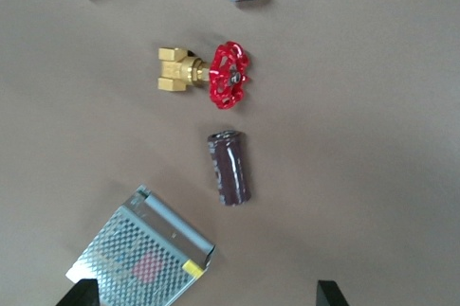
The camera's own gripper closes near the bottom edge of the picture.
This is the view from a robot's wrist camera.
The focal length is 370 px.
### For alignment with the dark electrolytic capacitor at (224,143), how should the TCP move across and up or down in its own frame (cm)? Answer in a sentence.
Along its own axes, the gripper should go toward the dark electrolytic capacitor at (224,143) by 0.5 cm right and 6.4 cm up.

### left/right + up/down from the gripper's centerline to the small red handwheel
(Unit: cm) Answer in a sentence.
The sideways and vertical offset from the gripper's axis to the small red handwheel is 0.9 cm right and 11.5 cm up.

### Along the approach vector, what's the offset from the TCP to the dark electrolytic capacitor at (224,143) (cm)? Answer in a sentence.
The axial distance from the jaws to the dark electrolytic capacitor at (224,143) is 15.2 cm.

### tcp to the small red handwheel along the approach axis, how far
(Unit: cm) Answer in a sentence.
The gripper's remaining advance to be level with the small red handwheel is 12.2 cm.

